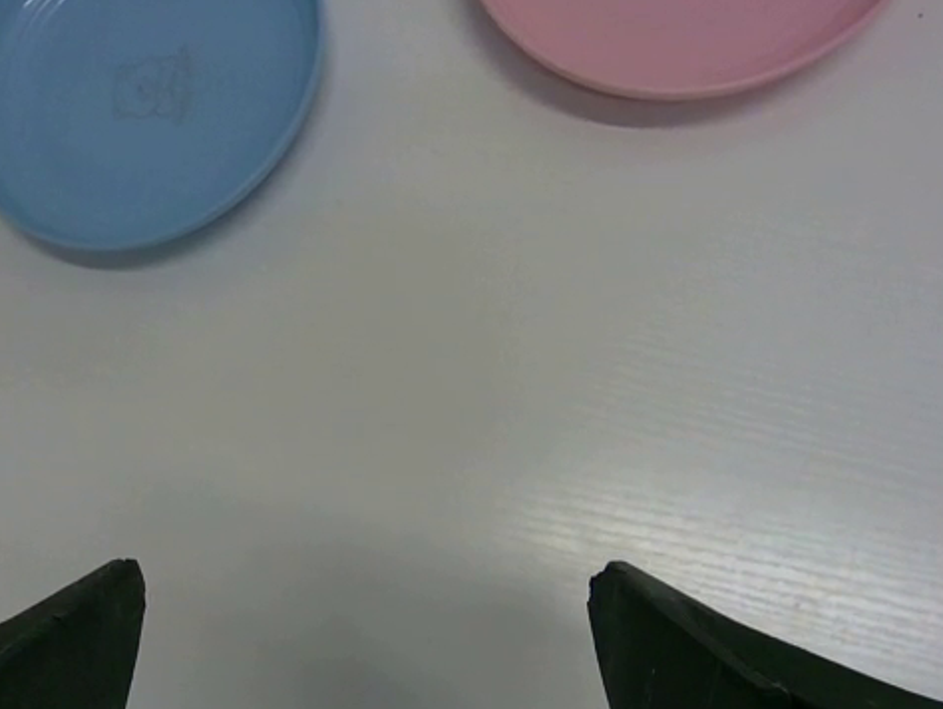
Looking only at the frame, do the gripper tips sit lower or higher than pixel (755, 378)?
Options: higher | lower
lower
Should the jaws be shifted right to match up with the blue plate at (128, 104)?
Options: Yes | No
No
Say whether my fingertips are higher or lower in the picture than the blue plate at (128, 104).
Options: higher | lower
lower
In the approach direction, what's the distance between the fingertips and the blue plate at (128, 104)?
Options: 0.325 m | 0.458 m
0.325 m
